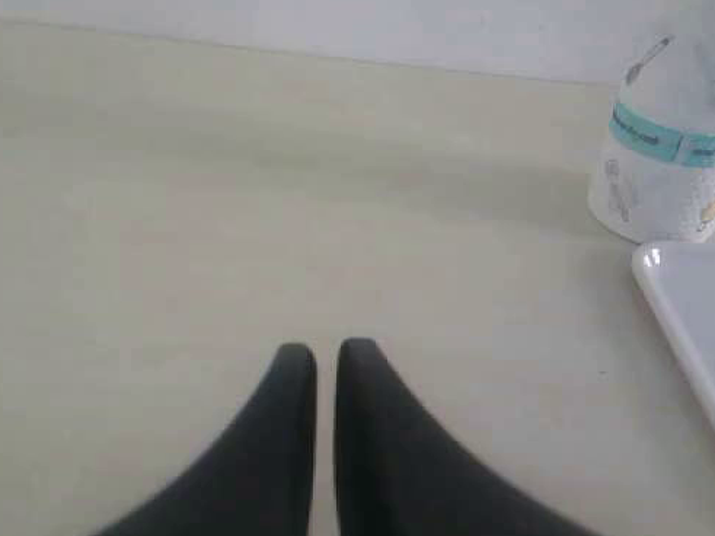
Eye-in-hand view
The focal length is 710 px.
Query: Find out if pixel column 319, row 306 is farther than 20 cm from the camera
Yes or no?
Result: Yes
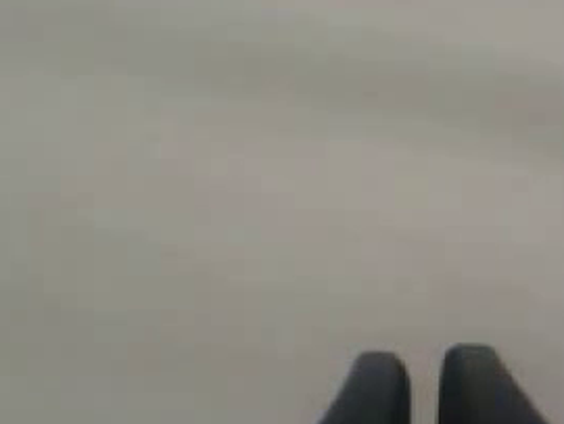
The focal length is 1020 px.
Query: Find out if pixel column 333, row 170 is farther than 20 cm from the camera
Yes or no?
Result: Yes
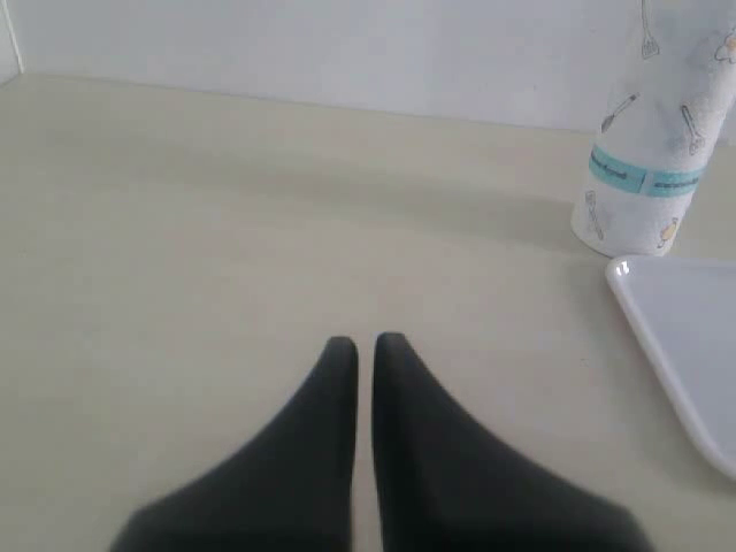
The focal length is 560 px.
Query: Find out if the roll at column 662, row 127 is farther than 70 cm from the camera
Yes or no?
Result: No
